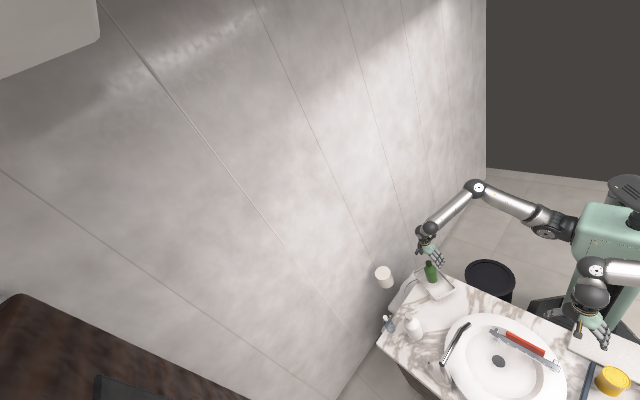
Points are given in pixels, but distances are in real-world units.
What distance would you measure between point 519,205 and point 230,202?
4.224 ft

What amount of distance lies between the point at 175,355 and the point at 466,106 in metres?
2.753

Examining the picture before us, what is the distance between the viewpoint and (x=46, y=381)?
292 mm

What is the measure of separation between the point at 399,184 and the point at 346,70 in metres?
0.916

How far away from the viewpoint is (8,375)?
0.869 feet

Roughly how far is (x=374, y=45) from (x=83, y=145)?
4.430 ft

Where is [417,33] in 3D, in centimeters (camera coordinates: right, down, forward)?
(61.8, -105.5, 152.8)

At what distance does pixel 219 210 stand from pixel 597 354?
1.682m

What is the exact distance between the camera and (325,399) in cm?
185.5

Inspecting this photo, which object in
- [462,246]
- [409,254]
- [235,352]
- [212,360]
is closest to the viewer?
[212,360]

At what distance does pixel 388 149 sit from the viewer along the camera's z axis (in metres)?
1.619

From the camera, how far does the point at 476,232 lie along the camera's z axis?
255.1 cm

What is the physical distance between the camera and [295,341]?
4.845ft

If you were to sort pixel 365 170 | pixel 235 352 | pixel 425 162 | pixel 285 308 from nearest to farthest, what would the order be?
pixel 235 352 < pixel 285 308 < pixel 365 170 < pixel 425 162

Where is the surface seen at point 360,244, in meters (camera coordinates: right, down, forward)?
(0.281, 0.308, 1.671)

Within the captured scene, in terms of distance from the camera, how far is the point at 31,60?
35.1 cm

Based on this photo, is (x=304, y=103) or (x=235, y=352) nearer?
(x=304, y=103)

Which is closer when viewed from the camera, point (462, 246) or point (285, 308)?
point (285, 308)

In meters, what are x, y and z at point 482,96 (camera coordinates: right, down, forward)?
(1.615, -1.029, 2.396)

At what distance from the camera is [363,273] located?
70.08 inches

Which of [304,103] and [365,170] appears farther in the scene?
[365,170]

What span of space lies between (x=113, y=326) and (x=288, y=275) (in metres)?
0.725

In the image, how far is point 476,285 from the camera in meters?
1.837
